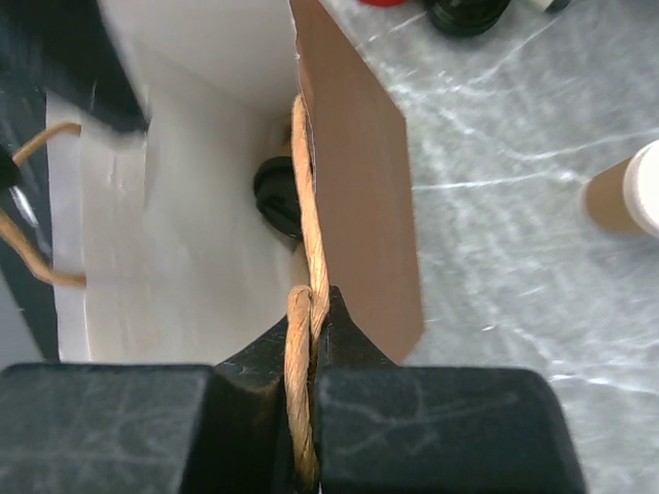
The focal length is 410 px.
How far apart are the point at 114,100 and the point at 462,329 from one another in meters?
0.40

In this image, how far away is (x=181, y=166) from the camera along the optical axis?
0.29m

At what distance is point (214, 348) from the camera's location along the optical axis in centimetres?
30.3

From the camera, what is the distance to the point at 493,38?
0.45 m

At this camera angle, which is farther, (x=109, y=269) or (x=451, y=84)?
(x=451, y=84)

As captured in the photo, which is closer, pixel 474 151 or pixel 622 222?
pixel 622 222

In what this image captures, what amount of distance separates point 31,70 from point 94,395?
88 mm

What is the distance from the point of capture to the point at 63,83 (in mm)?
91

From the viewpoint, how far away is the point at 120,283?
0.23 metres

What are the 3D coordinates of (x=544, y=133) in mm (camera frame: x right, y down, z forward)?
(227, -122, 442)

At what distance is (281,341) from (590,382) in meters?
0.46

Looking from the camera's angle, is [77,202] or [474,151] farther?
[474,151]

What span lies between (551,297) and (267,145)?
33.9 centimetres

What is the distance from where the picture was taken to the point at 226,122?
341 mm

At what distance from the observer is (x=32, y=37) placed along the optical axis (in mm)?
88

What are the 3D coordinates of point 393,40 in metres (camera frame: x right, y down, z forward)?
(0.063, -0.226, 0.445)

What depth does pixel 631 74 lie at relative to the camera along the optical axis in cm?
44.7
